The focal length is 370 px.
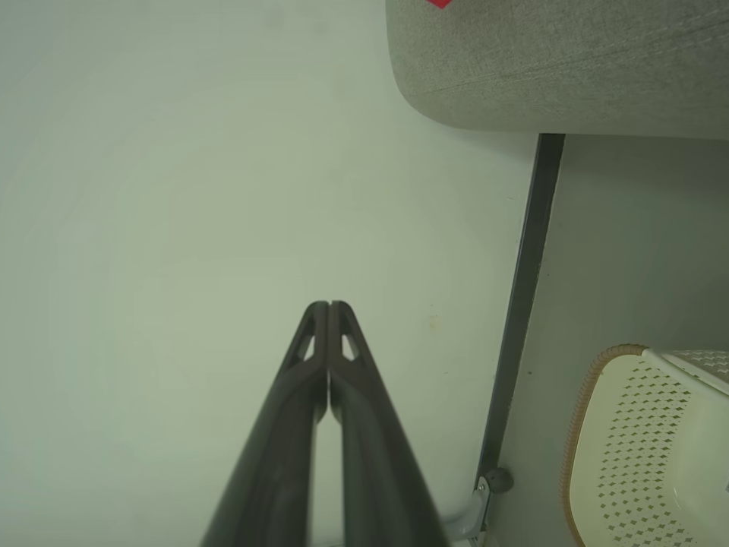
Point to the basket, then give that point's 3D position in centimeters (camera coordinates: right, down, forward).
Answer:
(657,449), at (37.9, 22.7, 47.3)

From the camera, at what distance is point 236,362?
2.219ft

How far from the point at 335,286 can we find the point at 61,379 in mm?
502

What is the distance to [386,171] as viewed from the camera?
602mm

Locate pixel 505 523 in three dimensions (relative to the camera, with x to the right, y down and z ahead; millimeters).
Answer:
(356, 630, 905)

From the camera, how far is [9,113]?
454 millimetres

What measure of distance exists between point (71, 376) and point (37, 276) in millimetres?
187

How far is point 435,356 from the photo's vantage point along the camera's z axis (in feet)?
2.512

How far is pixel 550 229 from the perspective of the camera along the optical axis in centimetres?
69.3

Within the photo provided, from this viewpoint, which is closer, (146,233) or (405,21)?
(405,21)

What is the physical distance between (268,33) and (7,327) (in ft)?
1.952

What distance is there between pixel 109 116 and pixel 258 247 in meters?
0.262

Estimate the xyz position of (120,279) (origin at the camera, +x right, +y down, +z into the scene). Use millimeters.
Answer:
(-385, 9, 567)

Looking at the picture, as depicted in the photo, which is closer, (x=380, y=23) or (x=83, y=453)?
(x=380, y=23)

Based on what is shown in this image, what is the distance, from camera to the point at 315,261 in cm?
63.7

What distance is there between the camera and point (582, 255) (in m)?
0.630

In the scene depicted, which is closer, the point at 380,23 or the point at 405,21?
the point at 405,21

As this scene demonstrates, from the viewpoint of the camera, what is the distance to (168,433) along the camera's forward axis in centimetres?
68.9
